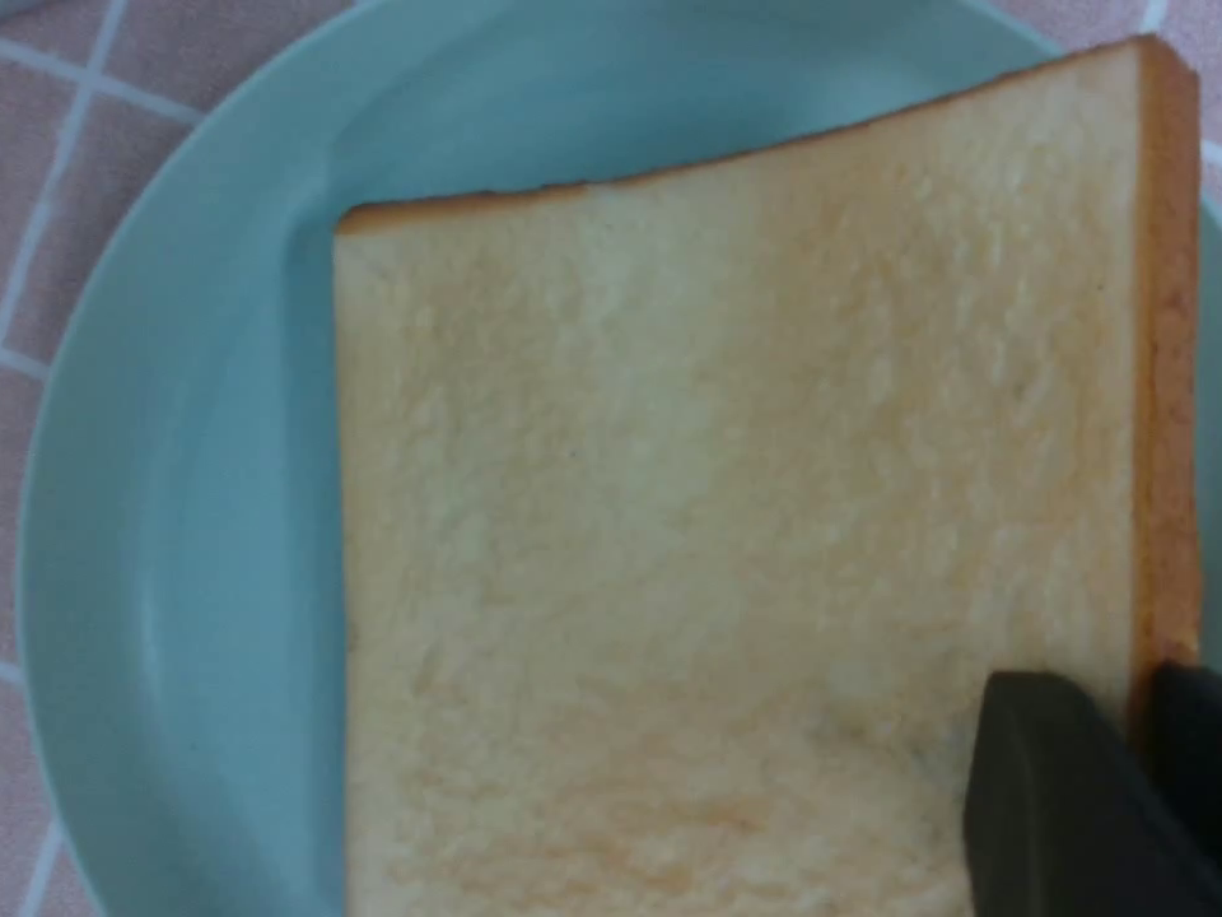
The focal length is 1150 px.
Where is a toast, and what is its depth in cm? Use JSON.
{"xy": [768, 482], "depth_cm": 13.8}
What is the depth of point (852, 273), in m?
0.130
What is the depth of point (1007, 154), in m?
0.119
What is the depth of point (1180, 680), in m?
0.111
